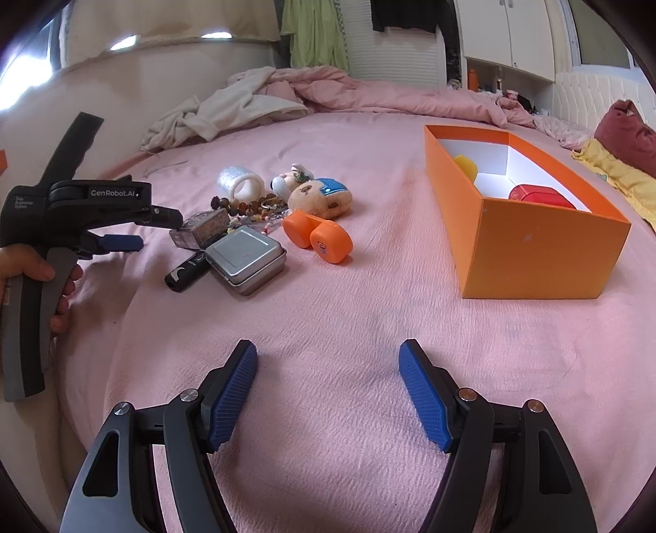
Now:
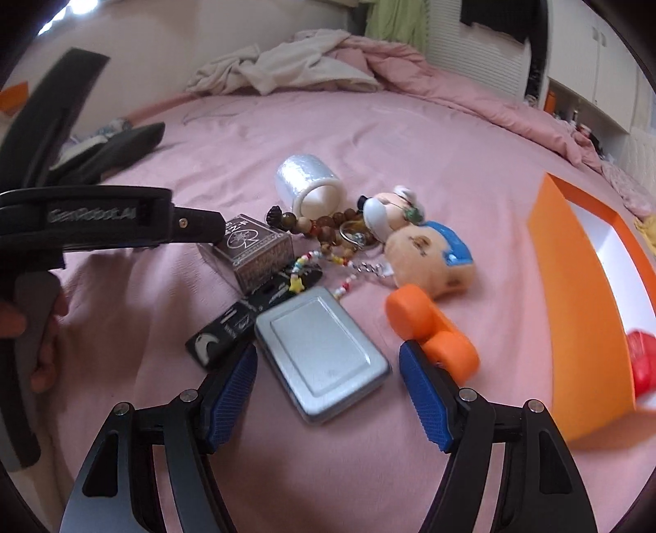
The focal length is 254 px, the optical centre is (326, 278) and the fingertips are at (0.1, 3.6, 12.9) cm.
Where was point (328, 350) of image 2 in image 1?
[245, 247]
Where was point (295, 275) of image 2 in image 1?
[230, 228]
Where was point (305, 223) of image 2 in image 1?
[235, 202]
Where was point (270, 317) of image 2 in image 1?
[214, 245]
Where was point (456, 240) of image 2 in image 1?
[332, 182]
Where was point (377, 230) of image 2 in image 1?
[283, 195]
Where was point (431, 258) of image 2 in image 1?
[311, 194]
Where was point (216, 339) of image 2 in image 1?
[183, 268]
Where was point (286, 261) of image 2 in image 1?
[225, 225]
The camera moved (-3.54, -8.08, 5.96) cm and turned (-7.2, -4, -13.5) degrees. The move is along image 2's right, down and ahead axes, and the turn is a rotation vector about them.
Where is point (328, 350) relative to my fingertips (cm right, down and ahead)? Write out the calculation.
In image 1: (245, 247)
Lens distortion: small
Corrected for the turn = (245, 247) rotated by (7.2, 4, 13.5) degrees = (275, 199)
Parallax in y = 199 − 350 = -151 px
Pixels from centre = 199 − 278 = -79 px
Depth = (focal length × move down − pixels from centre × move ahead) / parallax = (254 × (-8.08) − (-79) × 5.96) / (-151) = (-2052.32 − (-470.84)) / (-151) = -1581.48 / (-151) = 10.5 cm
Right of the camera = (x − centre x) × depth / focal length = (328 − 326) × 10.5 / 254 = 0.1 cm
Down from the camera = (y − centre y) × depth / focal length = (350 − 278) × 10.5 / 254 = 3.0 cm
From the fingertips = (right, down, depth) − fingertips = (0.1, 3.0, 10.5) − (0.1, 3.6, 12.9) = (0.0, -0.6, -2.4) cm
Would closing now pinch that exact spot? maybe
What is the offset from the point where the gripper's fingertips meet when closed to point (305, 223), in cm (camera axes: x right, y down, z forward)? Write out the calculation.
In image 1: (235, 202)
Lens distortion: too large to triangulate
Estimated depth ≈ 15.1 cm
Right of the camera = (x − centre x) × depth / focal length = (305 − 326) × 15.1 / 254 = -1.2 cm
Down from the camera = (y − centre y) × depth / focal length = (223 − 278) × 15.1 / 254 = -3.3 cm
From the fingertips = (right, down, depth) − fingertips = (-1.2, -3.3, 15.1) − (0.1, 3.6, 12.9) = (-1.3, -6.9, 2.2) cm
Would closing now pinch that exact spot? no
